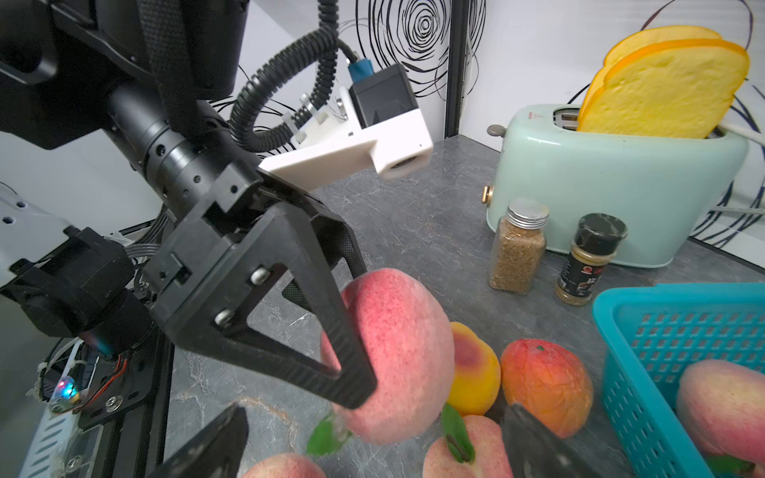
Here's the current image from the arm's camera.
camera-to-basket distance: 22.4 cm
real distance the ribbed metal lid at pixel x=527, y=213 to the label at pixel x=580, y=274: 9.5 cm
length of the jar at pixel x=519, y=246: 11.4 cm
